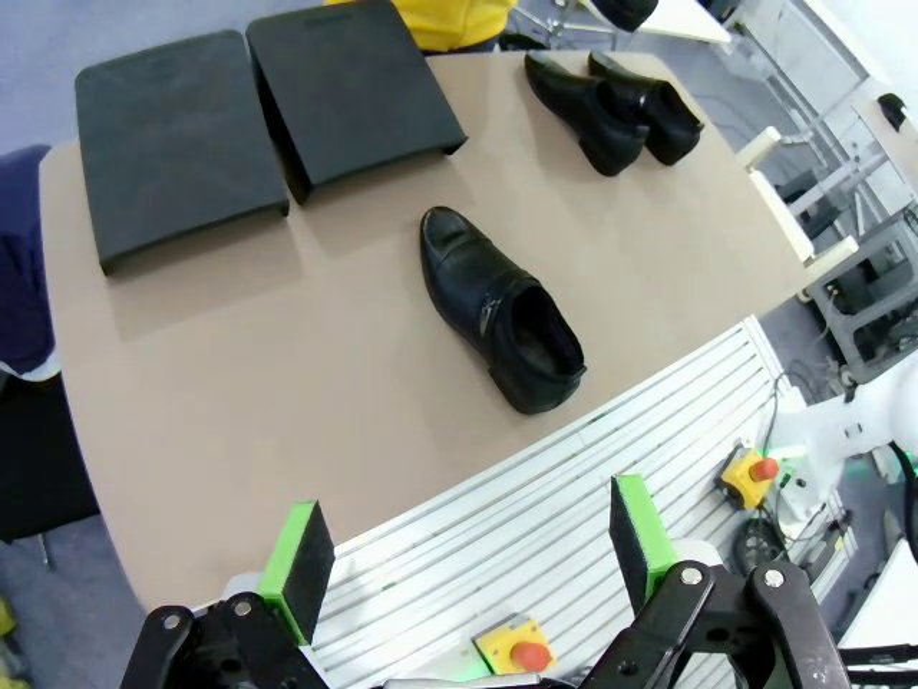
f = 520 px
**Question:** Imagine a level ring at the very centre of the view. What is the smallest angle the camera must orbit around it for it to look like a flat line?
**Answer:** 62°

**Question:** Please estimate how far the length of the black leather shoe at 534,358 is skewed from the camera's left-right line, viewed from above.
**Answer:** 55°

